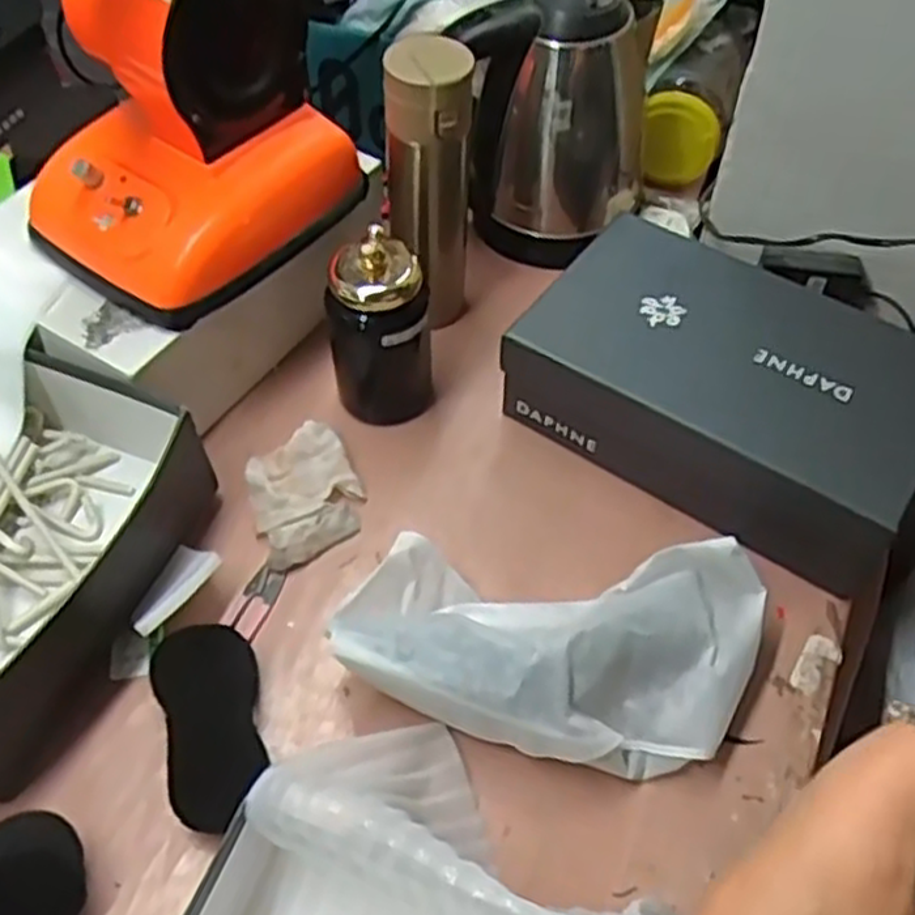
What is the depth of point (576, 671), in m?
0.557
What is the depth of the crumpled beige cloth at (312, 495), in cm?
69.9
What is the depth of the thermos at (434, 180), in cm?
72.6
